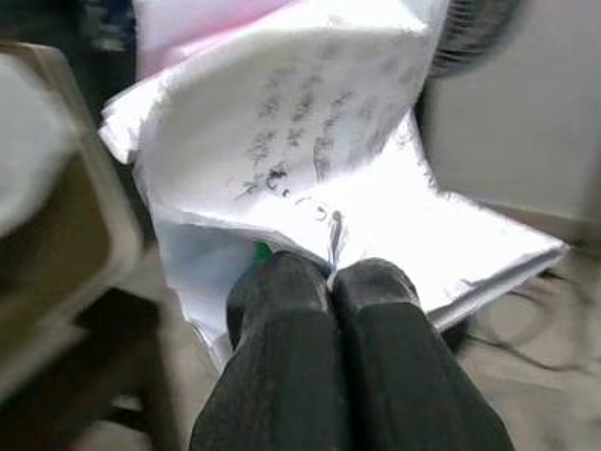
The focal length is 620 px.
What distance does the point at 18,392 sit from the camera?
0.53 meters

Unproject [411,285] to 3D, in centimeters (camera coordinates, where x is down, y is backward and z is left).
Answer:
(0.9, -9.3, -1.6)

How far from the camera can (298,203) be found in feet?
0.40

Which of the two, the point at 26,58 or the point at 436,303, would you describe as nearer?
the point at 436,303

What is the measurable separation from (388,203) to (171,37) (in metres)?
0.06

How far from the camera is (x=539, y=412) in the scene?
40.50 inches

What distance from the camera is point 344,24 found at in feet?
0.35

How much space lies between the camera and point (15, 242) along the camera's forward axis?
0.43m

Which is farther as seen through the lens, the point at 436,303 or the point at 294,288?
the point at 436,303

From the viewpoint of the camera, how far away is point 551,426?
1005 mm

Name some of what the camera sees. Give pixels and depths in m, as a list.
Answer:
- crumpled white paper [308,123]: 0.116 m

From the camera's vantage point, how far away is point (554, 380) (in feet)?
3.58

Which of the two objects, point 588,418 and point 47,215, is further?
point 588,418

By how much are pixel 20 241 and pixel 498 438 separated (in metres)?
0.43

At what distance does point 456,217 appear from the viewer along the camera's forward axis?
0.14 metres

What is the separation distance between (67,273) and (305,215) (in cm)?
40.2

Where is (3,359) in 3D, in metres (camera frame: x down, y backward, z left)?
(0.097, -0.429, 0.214)

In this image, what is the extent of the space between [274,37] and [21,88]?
37.6 centimetres
